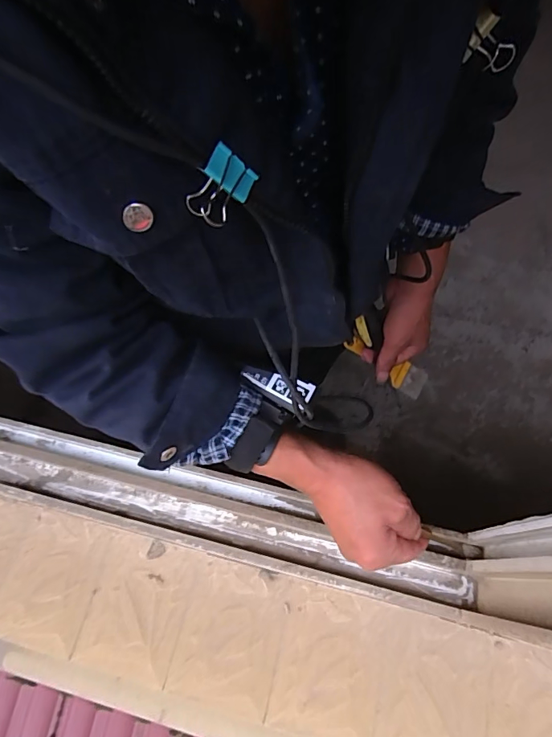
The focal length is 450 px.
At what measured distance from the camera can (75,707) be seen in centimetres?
102.1

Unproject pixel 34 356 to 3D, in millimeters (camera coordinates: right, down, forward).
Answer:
(-168, -8, 311)

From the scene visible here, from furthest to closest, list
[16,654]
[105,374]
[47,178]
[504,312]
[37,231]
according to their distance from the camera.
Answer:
[504,312] > [16,654] > [105,374] > [37,231] > [47,178]

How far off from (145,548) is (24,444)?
194 mm

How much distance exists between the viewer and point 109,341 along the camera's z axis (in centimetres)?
32.7

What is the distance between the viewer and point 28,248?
0.247 metres

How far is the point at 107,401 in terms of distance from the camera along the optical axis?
0.335m

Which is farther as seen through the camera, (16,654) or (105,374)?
(16,654)

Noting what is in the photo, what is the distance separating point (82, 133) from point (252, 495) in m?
0.387

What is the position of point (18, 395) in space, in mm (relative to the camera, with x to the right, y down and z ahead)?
(-848, 90, 1476)

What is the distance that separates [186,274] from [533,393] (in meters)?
1.293

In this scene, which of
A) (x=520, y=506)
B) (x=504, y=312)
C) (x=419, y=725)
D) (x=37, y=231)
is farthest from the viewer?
(x=504, y=312)

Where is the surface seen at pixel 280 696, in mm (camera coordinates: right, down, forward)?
(5, 310, 425)

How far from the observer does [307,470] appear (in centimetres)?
36.8

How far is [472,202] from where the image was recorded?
461 mm

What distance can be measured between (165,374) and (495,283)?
1429 mm

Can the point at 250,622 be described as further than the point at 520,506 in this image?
No

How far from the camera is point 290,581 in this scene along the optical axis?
462mm

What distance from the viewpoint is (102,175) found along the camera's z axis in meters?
0.205

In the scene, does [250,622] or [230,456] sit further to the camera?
[250,622]

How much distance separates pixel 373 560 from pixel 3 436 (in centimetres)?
43.9

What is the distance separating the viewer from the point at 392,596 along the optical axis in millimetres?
429

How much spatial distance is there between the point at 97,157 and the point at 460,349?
4.347 ft
